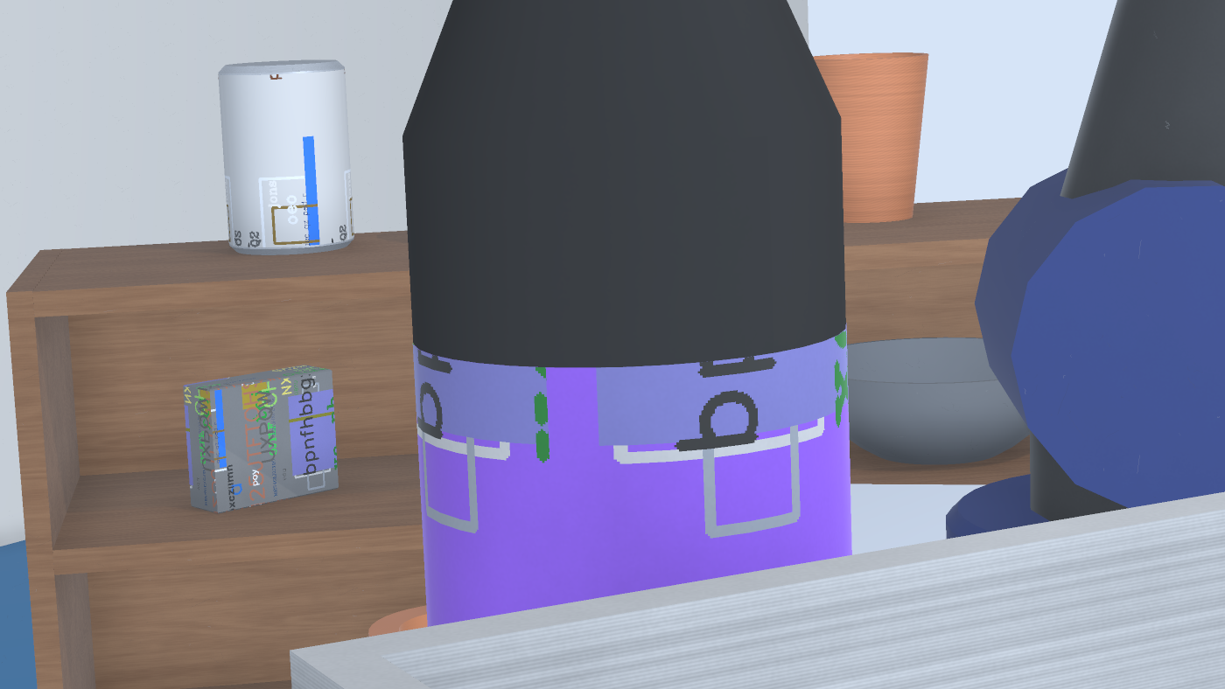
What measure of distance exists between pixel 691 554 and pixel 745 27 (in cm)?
8.6

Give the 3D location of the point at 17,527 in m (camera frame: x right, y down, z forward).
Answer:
(-0.949, 0.292, 3.880)

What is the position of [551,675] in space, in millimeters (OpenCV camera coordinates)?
(-9, 48, 353)

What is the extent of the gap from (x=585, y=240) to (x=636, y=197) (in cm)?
1.1

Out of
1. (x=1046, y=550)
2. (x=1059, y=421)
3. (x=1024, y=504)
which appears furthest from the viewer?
(x=1024, y=504)

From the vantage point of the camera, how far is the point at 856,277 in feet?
5.134

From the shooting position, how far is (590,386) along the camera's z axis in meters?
0.391

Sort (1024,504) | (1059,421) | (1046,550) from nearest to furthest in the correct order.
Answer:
(1046,550)
(1059,421)
(1024,504)

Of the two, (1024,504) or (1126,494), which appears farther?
(1024,504)

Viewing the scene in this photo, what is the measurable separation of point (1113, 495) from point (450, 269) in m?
0.371

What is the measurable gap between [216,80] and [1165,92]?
11.668 ft

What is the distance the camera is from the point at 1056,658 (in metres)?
0.394

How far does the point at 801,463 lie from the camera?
405mm

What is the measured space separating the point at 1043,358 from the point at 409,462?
841mm

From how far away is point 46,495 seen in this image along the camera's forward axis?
4.316ft

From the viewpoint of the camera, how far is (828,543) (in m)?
0.413

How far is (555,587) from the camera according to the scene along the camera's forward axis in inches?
15.69

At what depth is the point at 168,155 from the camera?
13.403 feet

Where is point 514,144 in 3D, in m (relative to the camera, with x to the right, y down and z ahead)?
(-0.016, -0.032, 0.389)

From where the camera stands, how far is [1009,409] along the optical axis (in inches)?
55.58

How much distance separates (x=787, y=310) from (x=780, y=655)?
0.198ft

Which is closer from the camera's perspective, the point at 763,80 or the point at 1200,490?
the point at 763,80

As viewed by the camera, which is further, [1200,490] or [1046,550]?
[1200,490]
